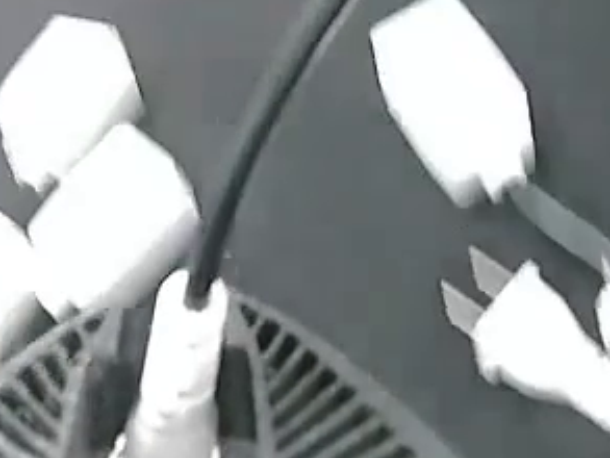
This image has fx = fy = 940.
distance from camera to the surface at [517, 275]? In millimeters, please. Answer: Maybe 253 millimeters.
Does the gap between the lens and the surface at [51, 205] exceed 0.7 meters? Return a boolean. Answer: false
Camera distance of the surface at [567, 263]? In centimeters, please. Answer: Estimated at 26.0 centimeters.
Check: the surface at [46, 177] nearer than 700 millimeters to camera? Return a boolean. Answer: true
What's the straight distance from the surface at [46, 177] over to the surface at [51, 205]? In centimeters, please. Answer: Approximately 2.9 centimeters.
